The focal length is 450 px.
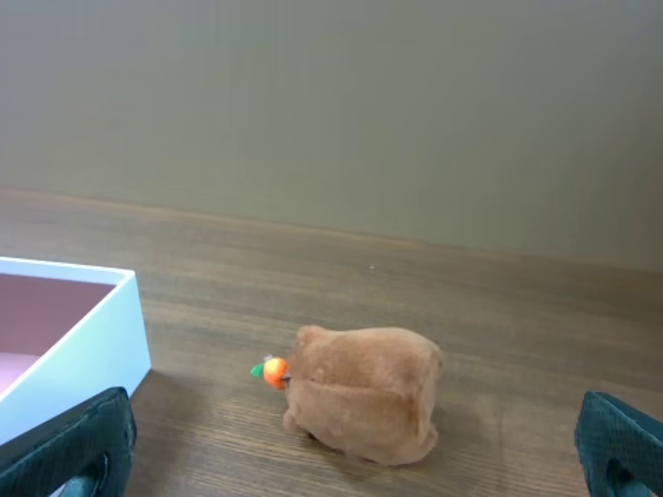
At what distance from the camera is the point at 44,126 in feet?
2.212

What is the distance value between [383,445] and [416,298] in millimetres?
247

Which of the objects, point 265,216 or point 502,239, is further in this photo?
point 265,216

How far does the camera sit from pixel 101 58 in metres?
0.613

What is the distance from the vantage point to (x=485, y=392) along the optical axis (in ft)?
1.193

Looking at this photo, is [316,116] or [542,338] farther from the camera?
[316,116]

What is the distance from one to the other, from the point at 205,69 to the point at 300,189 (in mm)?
197

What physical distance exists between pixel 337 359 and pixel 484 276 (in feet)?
1.093

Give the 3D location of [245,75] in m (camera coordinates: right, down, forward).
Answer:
(-0.110, -0.223, 0.581)

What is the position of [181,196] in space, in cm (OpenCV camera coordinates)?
(-22.0, -7.7, 67.7)

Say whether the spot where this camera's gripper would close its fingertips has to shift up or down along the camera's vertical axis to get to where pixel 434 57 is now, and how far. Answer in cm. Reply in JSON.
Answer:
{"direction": "up", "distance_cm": 26.2}

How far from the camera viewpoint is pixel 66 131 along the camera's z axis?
671 millimetres

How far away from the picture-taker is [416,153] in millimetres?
577

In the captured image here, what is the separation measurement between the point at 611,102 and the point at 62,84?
28.21 inches

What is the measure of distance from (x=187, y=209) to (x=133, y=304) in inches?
14.55

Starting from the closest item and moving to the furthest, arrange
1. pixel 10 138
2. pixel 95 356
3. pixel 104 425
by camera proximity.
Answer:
pixel 104 425 → pixel 95 356 → pixel 10 138

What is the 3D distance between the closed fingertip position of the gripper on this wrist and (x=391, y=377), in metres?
0.172

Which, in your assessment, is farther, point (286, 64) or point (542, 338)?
point (286, 64)

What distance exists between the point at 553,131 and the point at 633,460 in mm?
538

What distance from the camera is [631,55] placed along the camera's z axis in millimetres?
480

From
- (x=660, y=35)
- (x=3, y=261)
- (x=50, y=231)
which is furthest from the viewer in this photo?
(x=50, y=231)

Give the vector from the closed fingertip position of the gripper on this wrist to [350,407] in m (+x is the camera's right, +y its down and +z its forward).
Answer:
(0.005, 0.056, 0.161)

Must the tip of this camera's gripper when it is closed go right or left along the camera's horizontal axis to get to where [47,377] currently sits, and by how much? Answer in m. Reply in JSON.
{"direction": "left", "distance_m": 0.160}

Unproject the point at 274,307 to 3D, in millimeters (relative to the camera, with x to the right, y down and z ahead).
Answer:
(-57, 60, 464)

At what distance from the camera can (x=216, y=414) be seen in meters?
0.332

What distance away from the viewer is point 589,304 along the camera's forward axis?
0.500 m

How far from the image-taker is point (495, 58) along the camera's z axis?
0.510m
